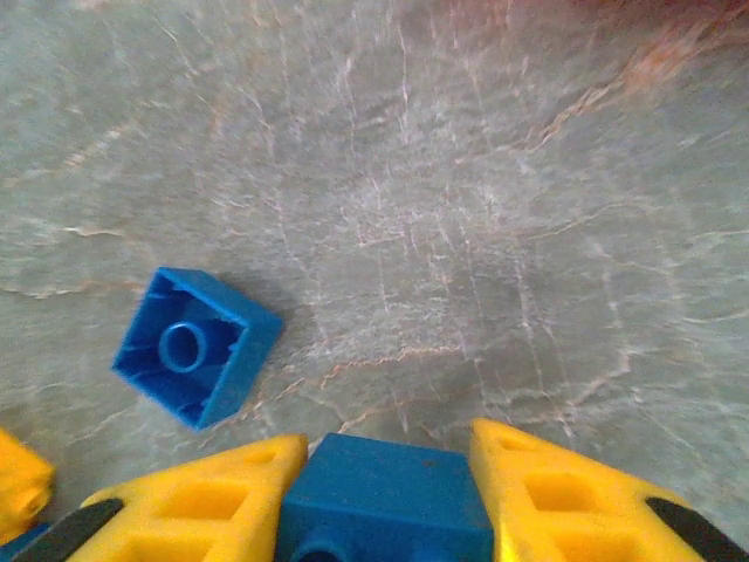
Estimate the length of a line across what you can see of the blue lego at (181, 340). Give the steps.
True size ≈ 3.5 cm
Opposite edges: (135, 316), (253, 379)
Size in the image = sqrt((253 - 135)^2 + (379 - 316)^2) = 134 px
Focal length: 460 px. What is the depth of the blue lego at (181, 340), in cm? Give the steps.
Depth = focal length * true size / size in the image = 460 * 3.5 / 134 = 12.0 cm
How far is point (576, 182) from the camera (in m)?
0.117
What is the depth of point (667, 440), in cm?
11.1
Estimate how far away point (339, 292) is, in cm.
13.2
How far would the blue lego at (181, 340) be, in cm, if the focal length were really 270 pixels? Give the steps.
Depth = focal length * true size / size in the image = 270 * 3.5 / 134 = 7.1 cm
